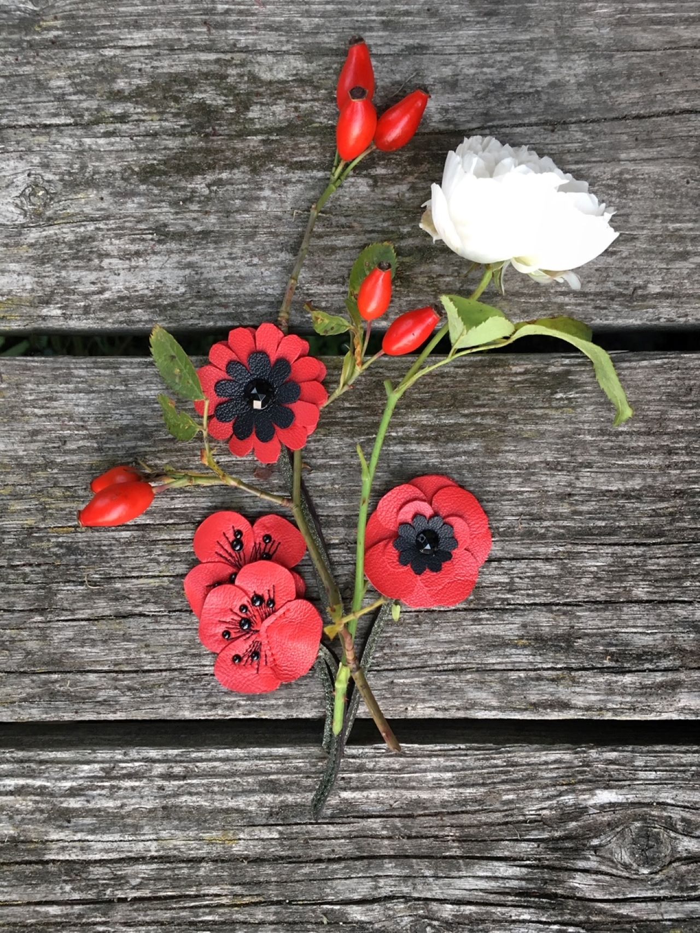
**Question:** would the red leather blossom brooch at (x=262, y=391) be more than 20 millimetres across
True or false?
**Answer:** true

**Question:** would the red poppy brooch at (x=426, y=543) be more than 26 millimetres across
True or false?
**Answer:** true

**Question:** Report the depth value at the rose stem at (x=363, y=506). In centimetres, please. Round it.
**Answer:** About 30 centimetres from the camera.

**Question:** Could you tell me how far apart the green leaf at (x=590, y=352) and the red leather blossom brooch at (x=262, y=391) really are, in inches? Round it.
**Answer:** approx 4 inches

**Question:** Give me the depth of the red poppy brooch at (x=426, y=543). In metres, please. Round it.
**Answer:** The camera is 0.32 metres from the red poppy brooch at (x=426, y=543).

